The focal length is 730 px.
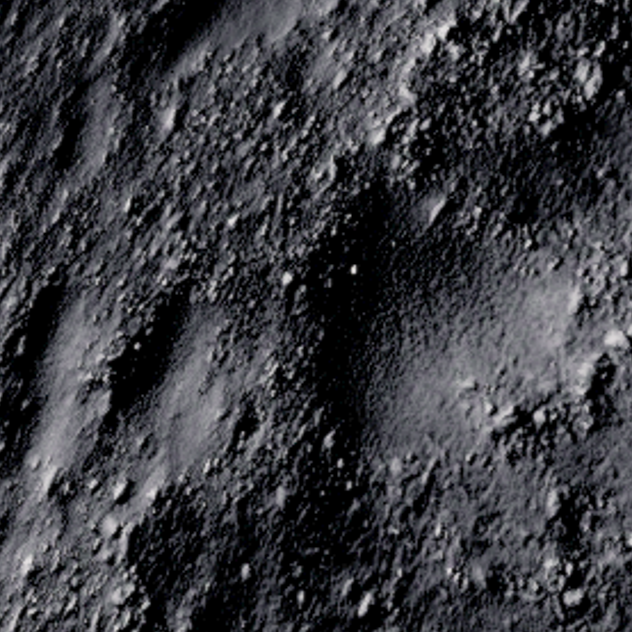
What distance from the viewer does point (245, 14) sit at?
13.3 feet

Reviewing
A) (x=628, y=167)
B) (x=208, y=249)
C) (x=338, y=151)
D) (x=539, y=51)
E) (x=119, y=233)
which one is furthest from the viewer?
(x=119, y=233)

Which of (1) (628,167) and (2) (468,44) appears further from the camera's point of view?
(2) (468,44)

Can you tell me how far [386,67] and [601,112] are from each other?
3.30 feet

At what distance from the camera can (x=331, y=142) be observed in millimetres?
3308

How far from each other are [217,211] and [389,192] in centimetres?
97

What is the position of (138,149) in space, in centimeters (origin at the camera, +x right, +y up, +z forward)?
(-108, 101, 422)

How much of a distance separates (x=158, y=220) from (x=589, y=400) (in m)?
2.33

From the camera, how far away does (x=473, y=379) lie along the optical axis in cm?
259

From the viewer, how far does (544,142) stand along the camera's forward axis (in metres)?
2.71

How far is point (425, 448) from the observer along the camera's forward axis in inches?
103

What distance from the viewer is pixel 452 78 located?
3.04 meters

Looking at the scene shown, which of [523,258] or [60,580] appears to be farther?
[60,580]

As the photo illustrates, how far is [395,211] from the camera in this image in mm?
2982

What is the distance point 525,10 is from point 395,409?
166 centimetres

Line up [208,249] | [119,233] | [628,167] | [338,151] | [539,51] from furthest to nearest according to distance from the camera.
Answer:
[119,233] > [208,249] > [338,151] > [539,51] > [628,167]

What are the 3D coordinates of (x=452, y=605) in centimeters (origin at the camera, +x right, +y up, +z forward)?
(37, -81, 241)

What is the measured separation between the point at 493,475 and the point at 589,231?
83 centimetres

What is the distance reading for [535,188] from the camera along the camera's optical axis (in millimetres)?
2676

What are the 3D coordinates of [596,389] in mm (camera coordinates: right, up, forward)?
(792, -180, 2370)

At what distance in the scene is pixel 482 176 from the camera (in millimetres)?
2810

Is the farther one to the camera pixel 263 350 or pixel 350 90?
pixel 350 90

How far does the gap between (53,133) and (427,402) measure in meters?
3.56
